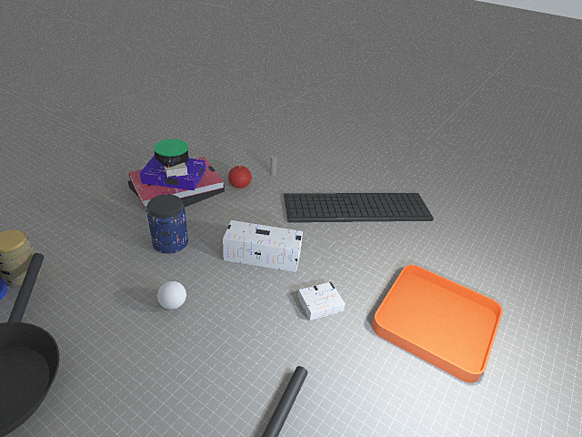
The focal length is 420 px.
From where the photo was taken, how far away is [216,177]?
126.8cm

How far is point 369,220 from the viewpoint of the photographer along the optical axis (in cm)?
122.0

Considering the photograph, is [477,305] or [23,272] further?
[477,305]

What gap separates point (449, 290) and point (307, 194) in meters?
0.49

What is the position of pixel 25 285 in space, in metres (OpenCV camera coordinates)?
(-0.551, 0.138, 0.868)

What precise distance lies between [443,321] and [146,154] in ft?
3.50

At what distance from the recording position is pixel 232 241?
3.313 feet

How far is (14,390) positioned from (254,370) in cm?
42.9

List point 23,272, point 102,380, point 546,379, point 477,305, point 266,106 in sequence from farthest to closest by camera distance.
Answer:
point 266,106
point 477,305
point 23,272
point 546,379
point 102,380

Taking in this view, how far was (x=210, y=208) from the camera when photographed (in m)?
1.22

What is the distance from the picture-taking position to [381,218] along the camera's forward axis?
1.22 m

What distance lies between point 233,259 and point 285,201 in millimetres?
290

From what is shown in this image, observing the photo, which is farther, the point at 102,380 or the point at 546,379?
the point at 546,379

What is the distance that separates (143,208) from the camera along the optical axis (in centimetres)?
119.8

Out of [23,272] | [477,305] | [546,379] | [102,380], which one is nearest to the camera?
[102,380]

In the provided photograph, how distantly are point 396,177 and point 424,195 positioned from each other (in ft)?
0.40

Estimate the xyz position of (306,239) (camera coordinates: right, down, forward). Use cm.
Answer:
(4.3, 5.8, 114.0)

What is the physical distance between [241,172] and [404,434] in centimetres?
82.0

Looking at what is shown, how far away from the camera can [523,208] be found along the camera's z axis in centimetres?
134.1

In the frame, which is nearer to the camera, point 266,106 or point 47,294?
point 47,294

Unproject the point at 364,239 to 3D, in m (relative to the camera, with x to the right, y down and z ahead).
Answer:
(0.202, 0.059, 1.157)

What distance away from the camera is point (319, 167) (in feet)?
4.76

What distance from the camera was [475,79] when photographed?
2.32 meters
